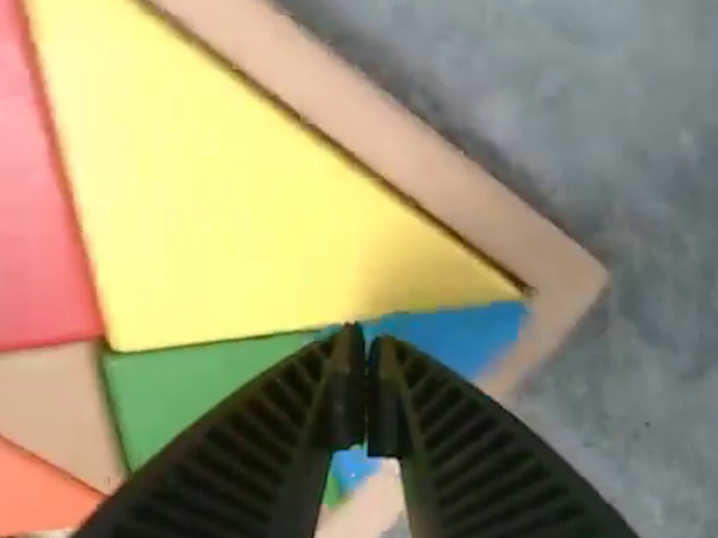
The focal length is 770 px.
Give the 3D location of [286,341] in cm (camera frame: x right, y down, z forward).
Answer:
(-1.3, 1.3, 13.7)

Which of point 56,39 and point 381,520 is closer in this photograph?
point 56,39

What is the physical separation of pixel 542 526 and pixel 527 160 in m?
0.07

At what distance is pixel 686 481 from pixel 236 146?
0.11 metres

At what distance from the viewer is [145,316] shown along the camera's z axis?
13.5 cm

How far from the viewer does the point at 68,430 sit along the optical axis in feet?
0.47

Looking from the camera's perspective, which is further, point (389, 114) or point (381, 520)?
point (381, 520)

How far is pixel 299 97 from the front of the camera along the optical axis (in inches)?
4.81

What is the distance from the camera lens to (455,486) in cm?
9.4

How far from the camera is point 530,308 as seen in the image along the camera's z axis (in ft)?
0.44

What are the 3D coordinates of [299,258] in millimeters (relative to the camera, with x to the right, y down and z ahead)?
(-10, -2, 131)

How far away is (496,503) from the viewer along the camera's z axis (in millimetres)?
92

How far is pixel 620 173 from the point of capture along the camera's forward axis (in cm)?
13.4

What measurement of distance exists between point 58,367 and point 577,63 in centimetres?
10.4

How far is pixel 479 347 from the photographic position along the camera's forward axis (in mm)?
137

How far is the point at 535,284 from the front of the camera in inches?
5.24

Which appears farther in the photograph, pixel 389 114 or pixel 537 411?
pixel 537 411

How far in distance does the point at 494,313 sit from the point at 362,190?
3.2 cm

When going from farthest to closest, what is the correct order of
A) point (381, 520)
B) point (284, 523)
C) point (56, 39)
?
point (381, 520), point (56, 39), point (284, 523)

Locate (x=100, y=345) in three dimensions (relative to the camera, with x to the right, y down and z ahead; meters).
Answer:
(-0.045, 0.013, 0.138)

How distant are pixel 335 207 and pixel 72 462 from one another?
0.07 metres

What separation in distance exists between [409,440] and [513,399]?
5.2 centimetres

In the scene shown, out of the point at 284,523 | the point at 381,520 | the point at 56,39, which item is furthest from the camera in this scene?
the point at 381,520
